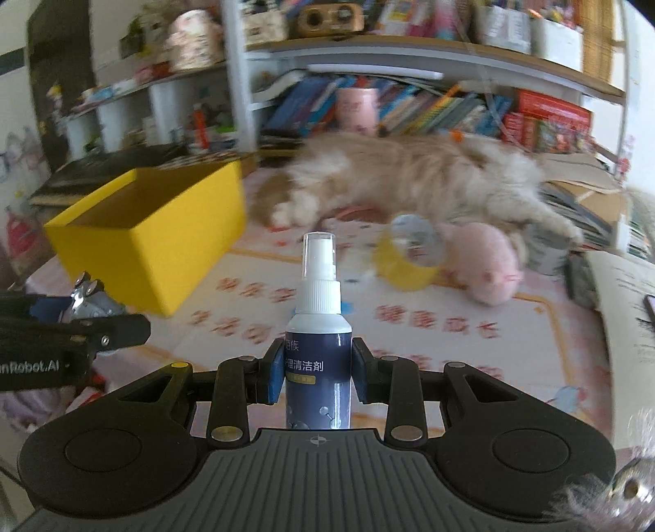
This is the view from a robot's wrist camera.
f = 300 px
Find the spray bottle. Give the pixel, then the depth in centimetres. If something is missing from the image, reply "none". (x=319, y=335), 12.0 centimetres
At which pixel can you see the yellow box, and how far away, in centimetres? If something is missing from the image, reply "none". (x=163, y=229), 29.4 centimetres
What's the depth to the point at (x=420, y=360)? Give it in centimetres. 26.2 centimetres
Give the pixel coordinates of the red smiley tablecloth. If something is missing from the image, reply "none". none
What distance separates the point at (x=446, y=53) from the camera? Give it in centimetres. 50.6 centimetres
